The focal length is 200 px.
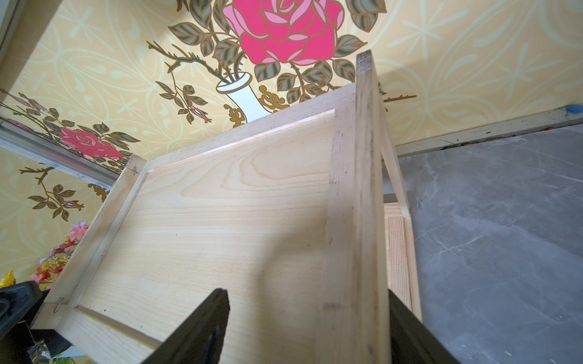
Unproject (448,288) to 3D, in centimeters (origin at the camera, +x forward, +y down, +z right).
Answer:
(23.3, 11.3, 17.1)

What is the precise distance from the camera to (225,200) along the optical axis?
0.16 m

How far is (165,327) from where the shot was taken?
13.3 cm

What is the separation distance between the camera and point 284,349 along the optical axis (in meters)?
0.09

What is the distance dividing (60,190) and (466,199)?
849mm

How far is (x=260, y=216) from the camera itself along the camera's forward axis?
13.5cm

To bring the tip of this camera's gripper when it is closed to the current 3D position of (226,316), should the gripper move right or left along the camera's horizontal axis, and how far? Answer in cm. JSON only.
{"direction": "left", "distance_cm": 3.5}

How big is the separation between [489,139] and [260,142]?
32.2cm

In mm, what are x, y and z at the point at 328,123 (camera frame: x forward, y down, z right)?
(144, -39, 22)

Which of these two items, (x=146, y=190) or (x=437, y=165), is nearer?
(x=146, y=190)

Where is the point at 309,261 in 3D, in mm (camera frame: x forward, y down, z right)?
(105, 37, 6)

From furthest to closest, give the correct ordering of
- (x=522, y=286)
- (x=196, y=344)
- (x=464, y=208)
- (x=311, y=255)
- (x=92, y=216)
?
(x=92, y=216) → (x=464, y=208) → (x=522, y=286) → (x=311, y=255) → (x=196, y=344)

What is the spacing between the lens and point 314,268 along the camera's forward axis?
0.333 ft

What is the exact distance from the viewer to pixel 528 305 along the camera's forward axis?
199 millimetres

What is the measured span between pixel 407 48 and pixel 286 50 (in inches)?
5.69

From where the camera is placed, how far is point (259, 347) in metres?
0.10

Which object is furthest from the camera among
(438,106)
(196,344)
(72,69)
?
(72,69)

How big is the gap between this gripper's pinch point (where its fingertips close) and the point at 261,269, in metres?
0.03

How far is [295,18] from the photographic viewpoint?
0.23m

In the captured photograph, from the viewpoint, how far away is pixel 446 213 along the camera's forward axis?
269 millimetres

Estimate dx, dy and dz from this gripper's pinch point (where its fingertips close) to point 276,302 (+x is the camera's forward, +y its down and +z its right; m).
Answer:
(0.009, 0.006, -0.011)

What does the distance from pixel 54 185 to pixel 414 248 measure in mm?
788

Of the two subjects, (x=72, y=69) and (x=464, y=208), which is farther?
(x=72, y=69)

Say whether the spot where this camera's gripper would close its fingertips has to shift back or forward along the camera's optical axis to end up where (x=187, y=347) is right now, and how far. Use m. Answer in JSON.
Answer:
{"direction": "back", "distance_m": 0.028}

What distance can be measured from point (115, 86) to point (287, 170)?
1.253 ft

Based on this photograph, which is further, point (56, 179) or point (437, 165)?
point (56, 179)
